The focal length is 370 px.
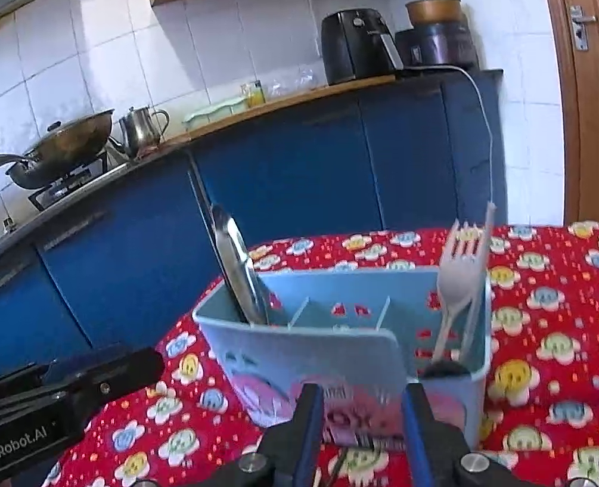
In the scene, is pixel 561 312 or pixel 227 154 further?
pixel 227 154

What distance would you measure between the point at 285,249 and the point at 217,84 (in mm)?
925

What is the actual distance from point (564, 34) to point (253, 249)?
132.8 cm

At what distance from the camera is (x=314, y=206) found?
37.09 inches

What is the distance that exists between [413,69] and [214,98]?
0.71 metres

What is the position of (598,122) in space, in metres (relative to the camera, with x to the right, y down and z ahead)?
(1.057, -0.511, 0.963)

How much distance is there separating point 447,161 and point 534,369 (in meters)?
1.09

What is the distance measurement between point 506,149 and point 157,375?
1621 mm

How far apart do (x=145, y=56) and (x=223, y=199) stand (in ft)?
2.34

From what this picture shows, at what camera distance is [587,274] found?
304mm

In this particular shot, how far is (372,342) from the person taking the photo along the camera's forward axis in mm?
177

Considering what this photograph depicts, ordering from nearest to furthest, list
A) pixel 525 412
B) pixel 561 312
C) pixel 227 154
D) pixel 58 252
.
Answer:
pixel 525 412 → pixel 561 312 → pixel 58 252 → pixel 227 154

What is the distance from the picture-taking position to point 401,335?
24.3 cm

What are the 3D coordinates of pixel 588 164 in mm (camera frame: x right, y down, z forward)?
(1081, -360, 1066)

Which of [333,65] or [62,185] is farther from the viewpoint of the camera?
[333,65]

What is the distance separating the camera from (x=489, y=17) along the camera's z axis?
114.8cm

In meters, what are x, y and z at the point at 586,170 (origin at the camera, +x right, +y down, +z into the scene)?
(1.083, -0.340, 1.081)

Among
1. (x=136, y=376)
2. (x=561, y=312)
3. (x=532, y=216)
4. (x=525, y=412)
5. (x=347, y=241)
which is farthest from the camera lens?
(x=532, y=216)

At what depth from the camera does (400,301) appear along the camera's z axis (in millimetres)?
234

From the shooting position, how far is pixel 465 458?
0.07 m

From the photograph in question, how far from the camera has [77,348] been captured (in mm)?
671

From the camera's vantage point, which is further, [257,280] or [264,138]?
[264,138]

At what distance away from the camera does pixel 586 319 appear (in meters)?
0.25
